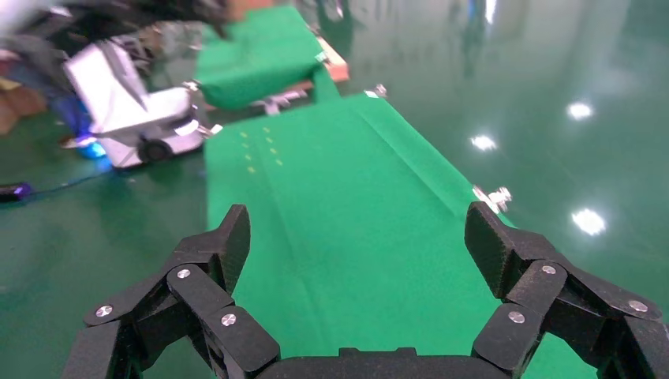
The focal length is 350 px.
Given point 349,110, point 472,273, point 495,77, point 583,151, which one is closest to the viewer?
point 472,273

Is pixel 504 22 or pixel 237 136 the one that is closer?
pixel 237 136

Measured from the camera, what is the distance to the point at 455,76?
2070mm

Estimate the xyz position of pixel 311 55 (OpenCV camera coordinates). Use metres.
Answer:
(-0.102, -0.547, 1.365)

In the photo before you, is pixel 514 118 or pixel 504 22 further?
pixel 504 22

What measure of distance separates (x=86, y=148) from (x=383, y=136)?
72.35 inches

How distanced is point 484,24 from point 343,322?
2770mm

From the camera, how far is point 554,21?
7.989ft

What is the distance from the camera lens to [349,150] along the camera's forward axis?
0.85 m

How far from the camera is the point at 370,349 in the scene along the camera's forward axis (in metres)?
0.49

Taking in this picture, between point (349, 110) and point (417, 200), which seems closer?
point (417, 200)

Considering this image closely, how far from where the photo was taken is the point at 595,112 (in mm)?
1584

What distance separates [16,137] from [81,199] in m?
1.16

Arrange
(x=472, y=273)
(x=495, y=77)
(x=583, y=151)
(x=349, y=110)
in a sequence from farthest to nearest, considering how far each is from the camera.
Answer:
(x=495, y=77) → (x=583, y=151) → (x=349, y=110) → (x=472, y=273)

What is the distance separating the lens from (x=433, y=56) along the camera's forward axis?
2.33 meters

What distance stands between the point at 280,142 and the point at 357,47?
2.07 m

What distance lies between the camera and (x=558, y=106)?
167.0 centimetres

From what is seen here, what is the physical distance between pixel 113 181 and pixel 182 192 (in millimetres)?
443

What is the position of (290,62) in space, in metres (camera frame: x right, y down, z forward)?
(-0.182, -0.516, 1.358)

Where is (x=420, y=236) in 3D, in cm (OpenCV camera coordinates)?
(15.1, 7.8, 62.4)

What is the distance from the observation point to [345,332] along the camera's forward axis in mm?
518

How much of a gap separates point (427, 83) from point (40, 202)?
218.6cm

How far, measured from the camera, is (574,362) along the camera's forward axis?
43.8 cm
